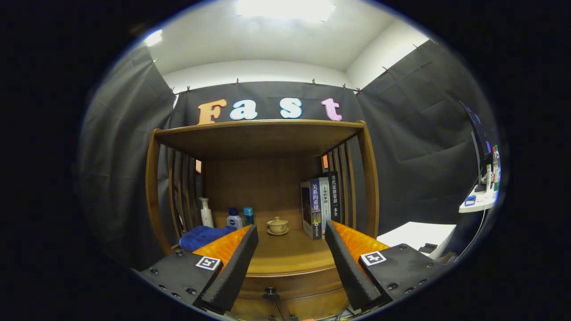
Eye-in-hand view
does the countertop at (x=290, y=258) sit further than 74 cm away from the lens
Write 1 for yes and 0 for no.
0
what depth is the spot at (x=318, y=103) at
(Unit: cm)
128.9 cm.
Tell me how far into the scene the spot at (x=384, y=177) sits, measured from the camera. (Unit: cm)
102.0 cm.
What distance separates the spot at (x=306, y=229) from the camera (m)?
0.505 m.
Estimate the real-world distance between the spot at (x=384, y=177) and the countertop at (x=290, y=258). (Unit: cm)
108.7 cm.
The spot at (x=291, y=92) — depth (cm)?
126.0 cm.
